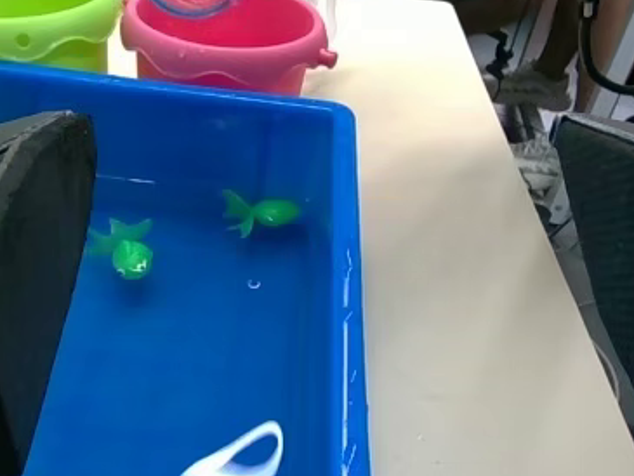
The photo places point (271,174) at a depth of 331 millimetres.
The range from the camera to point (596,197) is 90 millimetres.
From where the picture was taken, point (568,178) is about 98 millimetres away.
